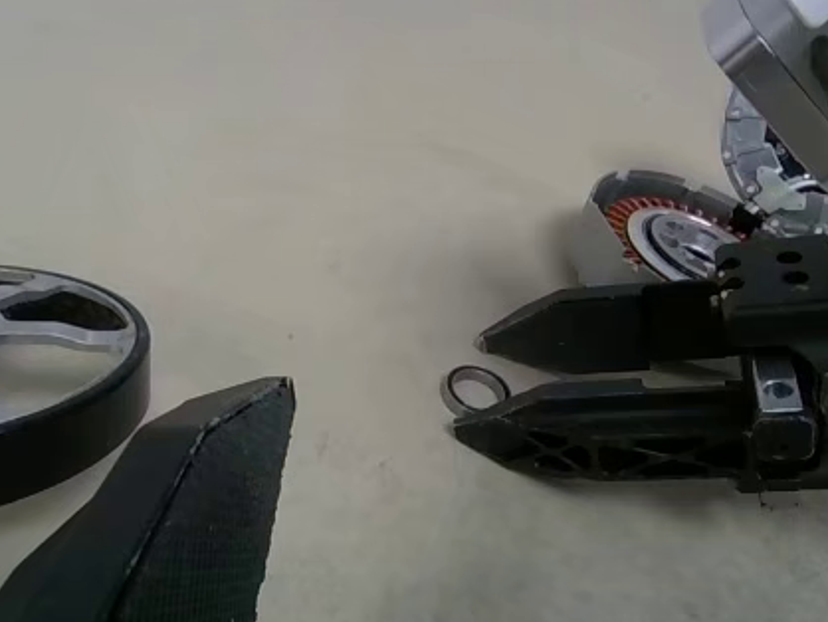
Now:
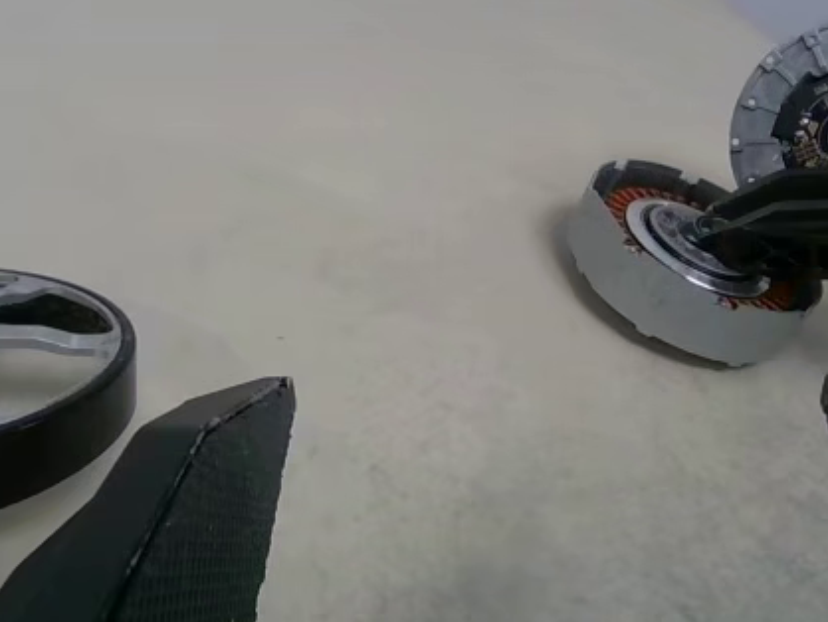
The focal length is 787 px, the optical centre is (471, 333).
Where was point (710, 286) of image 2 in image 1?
moved
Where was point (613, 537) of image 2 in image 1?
[617, 536]
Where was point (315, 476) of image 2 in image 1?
[325, 473]
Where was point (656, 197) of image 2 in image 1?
[659, 206]
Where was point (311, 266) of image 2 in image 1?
[321, 267]
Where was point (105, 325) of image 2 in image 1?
[120, 322]
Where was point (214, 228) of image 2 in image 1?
[226, 229]
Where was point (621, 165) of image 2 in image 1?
[622, 175]
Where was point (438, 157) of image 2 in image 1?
[446, 161]
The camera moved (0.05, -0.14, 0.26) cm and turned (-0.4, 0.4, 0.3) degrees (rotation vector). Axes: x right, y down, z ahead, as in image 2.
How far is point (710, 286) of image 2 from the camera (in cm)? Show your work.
Match in image 1: it moved, so can't triangulate
Depth by eye ≈ 24.0 cm
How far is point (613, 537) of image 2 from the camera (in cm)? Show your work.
Match in image 1: (617, 536)
Lens distortion: small
Corrected for the turn = (617, 536) rotated by (0.4, -0.4, -0.3) degrees = (612, 529)
Shift in y = 529 - 537 = -8 px, too small to triangulate
Depth by eye ≈ 18.6 cm
